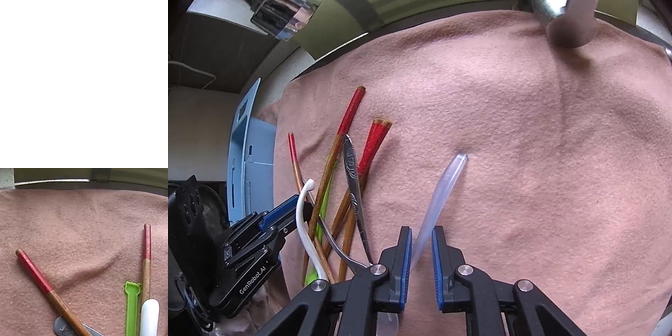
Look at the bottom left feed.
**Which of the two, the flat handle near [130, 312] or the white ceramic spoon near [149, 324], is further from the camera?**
The flat handle is further away.

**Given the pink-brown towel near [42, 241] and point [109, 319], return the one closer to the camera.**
Point [109, 319].

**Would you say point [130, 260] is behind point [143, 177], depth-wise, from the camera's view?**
No.

